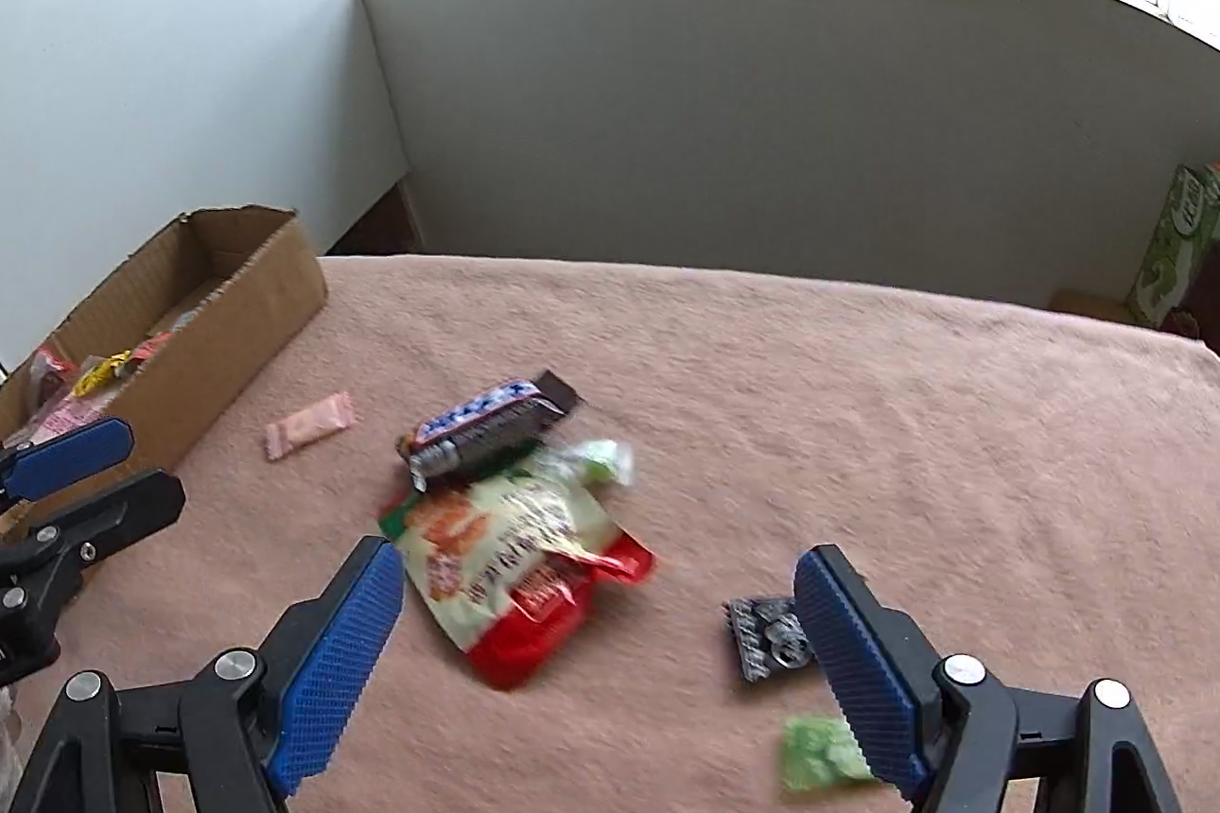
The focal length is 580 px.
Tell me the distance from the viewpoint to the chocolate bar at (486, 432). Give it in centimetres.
About 22.0 centimetres
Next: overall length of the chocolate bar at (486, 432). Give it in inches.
About 2.9 inches
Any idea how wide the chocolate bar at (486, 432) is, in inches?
About 1.2 inches
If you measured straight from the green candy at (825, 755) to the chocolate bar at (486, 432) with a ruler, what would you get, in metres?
About 0.165 metres
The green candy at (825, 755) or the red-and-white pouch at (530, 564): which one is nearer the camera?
The green candy
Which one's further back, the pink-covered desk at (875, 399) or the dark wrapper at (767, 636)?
The pink-covered desk
